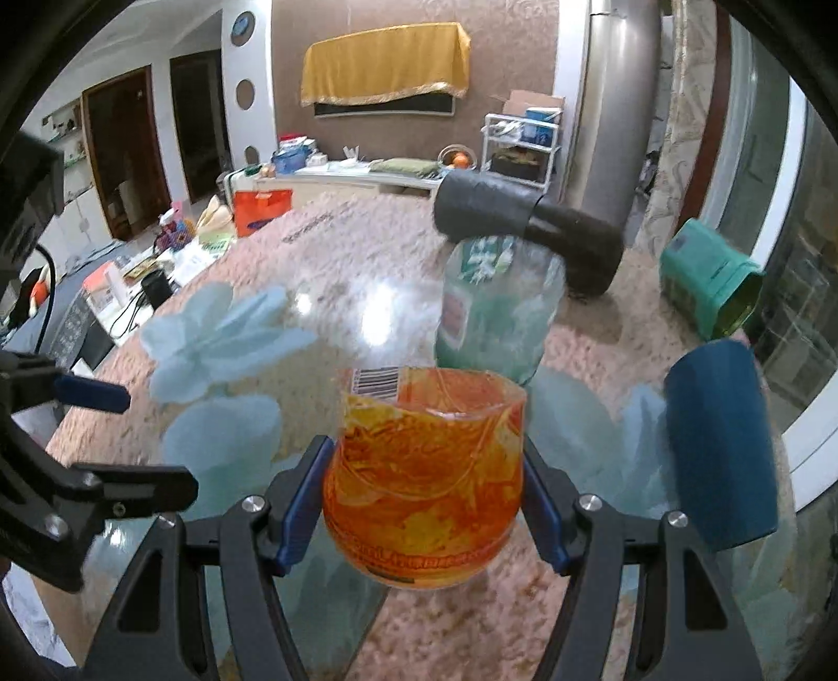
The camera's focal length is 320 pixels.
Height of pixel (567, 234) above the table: 58 millimetres.
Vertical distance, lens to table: 157 millimetres.
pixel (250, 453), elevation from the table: 0 millimetres.
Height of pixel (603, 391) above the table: 0 millimetres.
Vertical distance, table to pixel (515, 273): 80 millimetres.
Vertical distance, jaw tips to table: 38 millimetres.
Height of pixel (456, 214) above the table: 47 millimetres.
